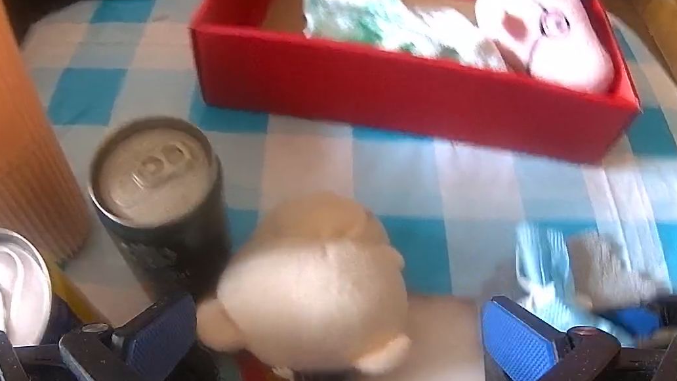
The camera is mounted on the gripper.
<question>Can you tell me if the cream plush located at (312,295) is too wide for a gripper that opens to 4 cm?</question>
<answer>yep</answer>
<question>Moving the blue-and-white checked cloth located at (105,64) toward the red box located at (254,58): is that a move to the left or to the right in this view?</question>
<answer>right</answer>
<question>Would carrying the cream plush to the red box located at (254,58) move it farther from the camera or closer to the camera?</question>
<answer>farther</answer>
<question>If the robot picked up the cream plush and set it down at the blue-and-white checked cloth located at (105,64), would the object move farther from the camera or closer to the camera?</question>
<answer>farther</answer>
<question>Keeping the blue-and-white checked cloth located at (105,64) where it is, which way must the cream plush be moved to reach it, right or left?</question>
<answer>left</answer>
<question>With the cream plush as the fixed target, is the red box located at (254,58) moved down or up in the image?</question>
<answer>down</answer>
